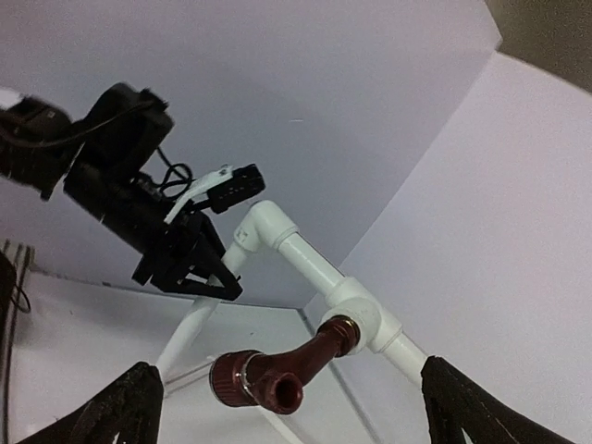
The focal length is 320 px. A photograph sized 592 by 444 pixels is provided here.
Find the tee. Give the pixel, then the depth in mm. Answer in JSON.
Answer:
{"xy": [366, 319], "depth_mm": 222}

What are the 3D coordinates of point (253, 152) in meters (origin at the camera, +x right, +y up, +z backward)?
(-0.064, 0.127, -0.564)

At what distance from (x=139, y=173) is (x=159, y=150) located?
239 mm

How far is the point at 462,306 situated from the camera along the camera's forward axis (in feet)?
1.942

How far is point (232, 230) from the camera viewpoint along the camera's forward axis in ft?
2.110

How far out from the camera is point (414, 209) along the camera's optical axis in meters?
0.739

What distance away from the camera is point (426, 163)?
2.419ft

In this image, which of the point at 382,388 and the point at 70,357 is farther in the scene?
the point at 382,388

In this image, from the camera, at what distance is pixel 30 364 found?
34.1 cm

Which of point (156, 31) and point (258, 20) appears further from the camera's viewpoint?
point (258, 20)

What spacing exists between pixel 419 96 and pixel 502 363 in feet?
1.933

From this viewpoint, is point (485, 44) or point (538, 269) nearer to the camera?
point (538, 269)

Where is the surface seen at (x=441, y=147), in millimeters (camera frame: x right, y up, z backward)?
(376, 185, -711)

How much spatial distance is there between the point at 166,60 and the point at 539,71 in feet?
2.577

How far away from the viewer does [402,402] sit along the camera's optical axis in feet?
2.063

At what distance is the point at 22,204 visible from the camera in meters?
0.420

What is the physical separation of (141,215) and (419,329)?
2.073ft

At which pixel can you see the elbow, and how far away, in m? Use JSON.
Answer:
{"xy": [269, 224], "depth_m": 0.284}

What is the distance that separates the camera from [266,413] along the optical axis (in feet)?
1.757
